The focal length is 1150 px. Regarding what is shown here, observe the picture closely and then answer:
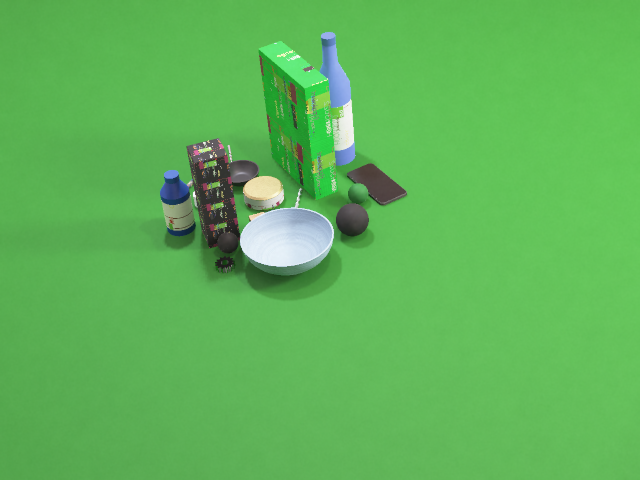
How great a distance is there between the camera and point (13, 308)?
7.336 ft

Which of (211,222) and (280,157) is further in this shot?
(280,157)

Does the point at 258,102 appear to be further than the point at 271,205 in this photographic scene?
Yes

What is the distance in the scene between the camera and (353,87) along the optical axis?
2.780 m

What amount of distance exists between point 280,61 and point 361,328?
1.972ft

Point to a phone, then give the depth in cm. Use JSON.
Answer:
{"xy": [377, 184], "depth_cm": 244.6}

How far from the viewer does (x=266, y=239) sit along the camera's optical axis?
2.315 m

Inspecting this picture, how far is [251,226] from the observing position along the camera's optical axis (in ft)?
7.535

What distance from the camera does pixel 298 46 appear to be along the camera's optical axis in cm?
296.1

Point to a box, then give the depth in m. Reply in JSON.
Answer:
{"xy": [213, 190], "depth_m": 2.253}

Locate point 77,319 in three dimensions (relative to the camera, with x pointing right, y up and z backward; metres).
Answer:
(-0.464, -0.152, -2.196)

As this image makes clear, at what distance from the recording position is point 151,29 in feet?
10.169

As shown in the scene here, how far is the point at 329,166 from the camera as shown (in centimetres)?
240.2

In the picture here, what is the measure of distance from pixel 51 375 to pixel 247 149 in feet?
2.506

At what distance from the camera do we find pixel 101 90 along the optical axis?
2866 mm

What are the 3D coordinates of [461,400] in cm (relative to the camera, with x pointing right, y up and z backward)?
(24.1, -27.3, -195.3)

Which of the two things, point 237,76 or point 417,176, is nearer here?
point 417,176

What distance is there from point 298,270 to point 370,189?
326mm

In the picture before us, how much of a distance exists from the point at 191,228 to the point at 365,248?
14.52 inches
